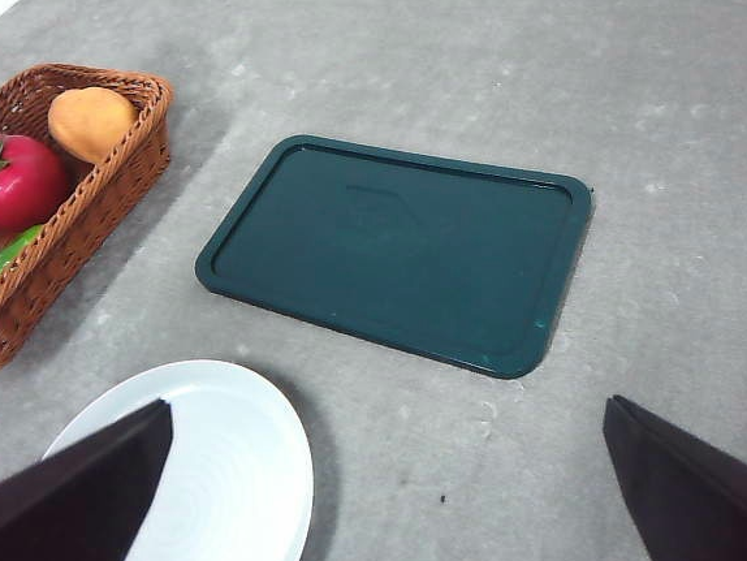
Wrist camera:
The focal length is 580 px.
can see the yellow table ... No.
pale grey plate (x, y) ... <241, 487>
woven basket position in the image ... <85, 232>
